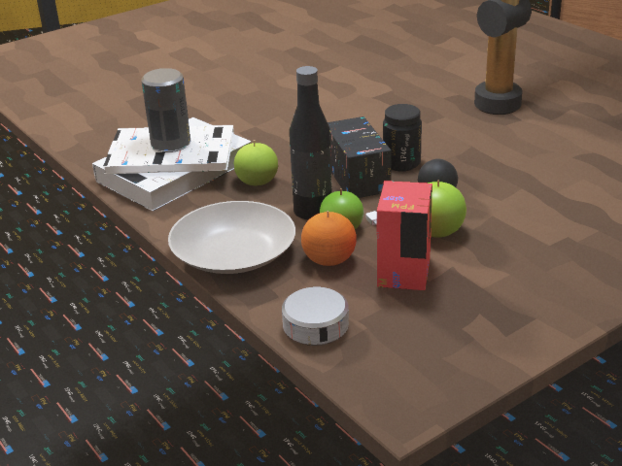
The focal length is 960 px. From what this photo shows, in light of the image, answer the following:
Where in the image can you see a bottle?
[309,148]

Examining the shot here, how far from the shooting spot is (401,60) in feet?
6.442

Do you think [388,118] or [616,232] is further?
[388,118]

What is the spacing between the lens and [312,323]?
1186 mm

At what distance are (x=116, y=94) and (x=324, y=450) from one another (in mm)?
966

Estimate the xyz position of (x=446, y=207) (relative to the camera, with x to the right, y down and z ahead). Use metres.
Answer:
(0.191, -0.036, 1.354)

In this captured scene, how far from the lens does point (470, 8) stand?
2.207m

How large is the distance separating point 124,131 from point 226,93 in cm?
29.5

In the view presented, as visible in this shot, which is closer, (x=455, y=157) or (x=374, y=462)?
(x=455, y=157)

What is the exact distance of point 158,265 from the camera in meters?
2.946

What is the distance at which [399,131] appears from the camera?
152.8cm

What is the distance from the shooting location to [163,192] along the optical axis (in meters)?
1.503

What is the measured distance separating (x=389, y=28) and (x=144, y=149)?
0.775 meters

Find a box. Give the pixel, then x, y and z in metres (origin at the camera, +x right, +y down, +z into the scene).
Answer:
(403,235), at (0.121, 0.003, 1.251)

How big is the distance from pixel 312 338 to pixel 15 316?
1.780 metres

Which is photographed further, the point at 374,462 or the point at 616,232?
the point at 374,462

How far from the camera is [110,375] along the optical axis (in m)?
2.522

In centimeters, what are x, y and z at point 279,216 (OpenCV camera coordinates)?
(-4.7, -2.4, 141.4)

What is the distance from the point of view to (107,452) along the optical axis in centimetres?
228.5
